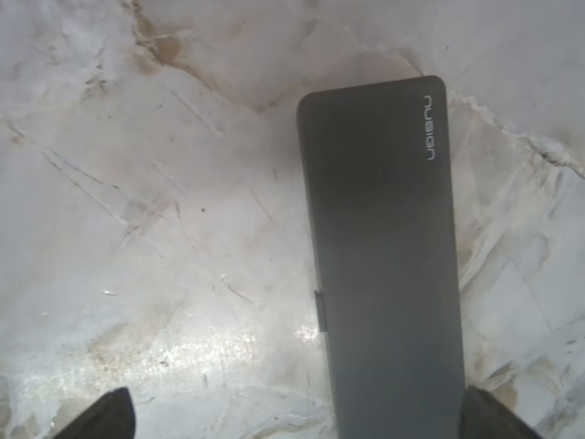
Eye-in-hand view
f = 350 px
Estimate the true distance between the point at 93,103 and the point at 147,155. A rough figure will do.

3 cm

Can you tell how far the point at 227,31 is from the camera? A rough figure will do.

17 cm

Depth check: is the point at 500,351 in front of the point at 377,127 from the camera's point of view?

No

